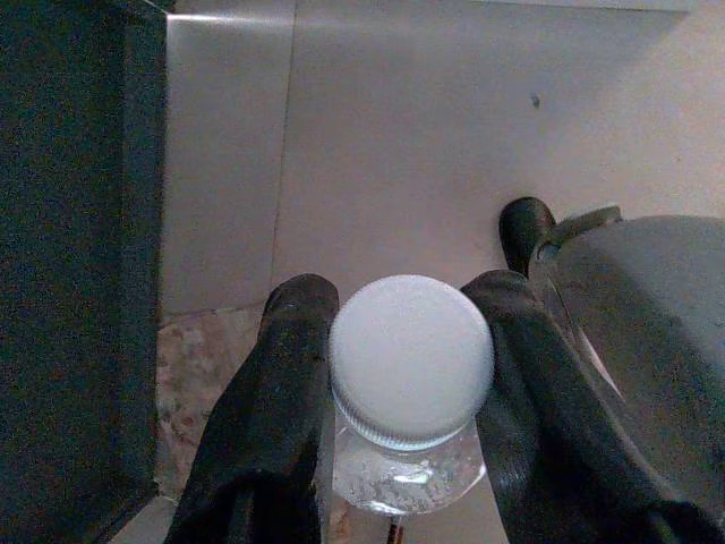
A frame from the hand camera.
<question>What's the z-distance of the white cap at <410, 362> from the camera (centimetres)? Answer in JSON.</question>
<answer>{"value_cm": 7.6}</answer>
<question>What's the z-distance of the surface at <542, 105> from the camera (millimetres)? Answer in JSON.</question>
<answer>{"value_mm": 606}</answer>
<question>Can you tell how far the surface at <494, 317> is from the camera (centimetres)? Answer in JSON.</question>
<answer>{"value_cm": 8.0}</answer>
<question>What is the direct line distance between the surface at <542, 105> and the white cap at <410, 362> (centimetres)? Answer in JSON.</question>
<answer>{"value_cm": 62.1}</answer>
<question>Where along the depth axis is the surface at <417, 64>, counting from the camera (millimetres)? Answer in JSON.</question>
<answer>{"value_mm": 631}</answer>
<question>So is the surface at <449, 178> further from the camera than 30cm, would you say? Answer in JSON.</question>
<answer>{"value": true}</answer>
